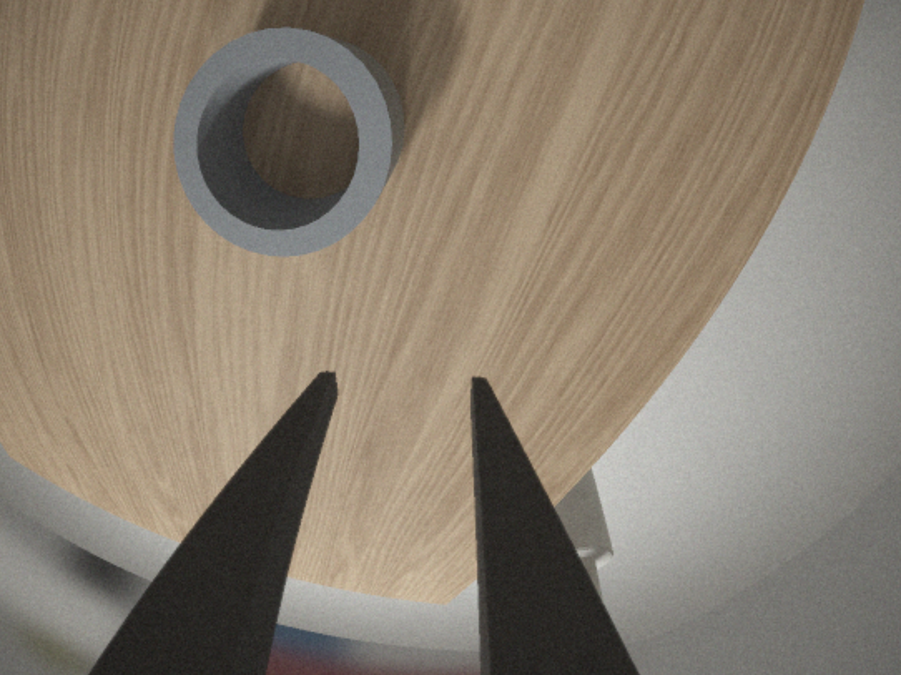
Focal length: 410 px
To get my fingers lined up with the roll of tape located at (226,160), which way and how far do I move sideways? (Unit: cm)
left: 10.1

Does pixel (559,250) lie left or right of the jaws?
right

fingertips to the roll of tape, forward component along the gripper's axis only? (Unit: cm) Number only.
11.7

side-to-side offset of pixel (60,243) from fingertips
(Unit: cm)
left: 29.0

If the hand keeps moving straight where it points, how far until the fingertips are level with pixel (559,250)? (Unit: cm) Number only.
14.6

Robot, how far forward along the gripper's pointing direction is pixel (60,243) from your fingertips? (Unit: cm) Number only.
14.2

